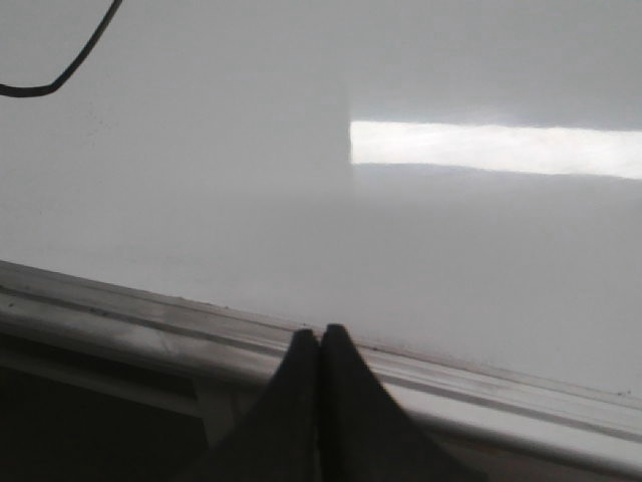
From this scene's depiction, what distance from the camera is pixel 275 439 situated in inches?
2.80

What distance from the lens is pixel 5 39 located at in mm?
212

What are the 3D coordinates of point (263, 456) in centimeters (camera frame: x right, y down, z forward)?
(-0.8, 3.0, 6.7)

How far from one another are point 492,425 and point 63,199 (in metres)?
0.168

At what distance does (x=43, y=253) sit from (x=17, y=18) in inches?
4.30

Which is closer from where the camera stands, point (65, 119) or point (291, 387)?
point (291, 387)

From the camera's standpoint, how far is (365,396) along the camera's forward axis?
8.3 centimetres

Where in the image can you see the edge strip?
[150, 321]

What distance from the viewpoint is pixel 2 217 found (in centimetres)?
19.1

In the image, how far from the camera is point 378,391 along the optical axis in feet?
0.280

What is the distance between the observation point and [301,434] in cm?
7.2

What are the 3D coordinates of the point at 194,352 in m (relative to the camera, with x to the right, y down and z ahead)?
(-0.044, 0.041, 0.166)

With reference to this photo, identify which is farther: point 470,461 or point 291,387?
point 470,461

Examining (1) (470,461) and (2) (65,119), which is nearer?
(1) (470,461)

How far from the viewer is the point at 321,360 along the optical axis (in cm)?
9.6

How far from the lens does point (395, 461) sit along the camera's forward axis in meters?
0.066
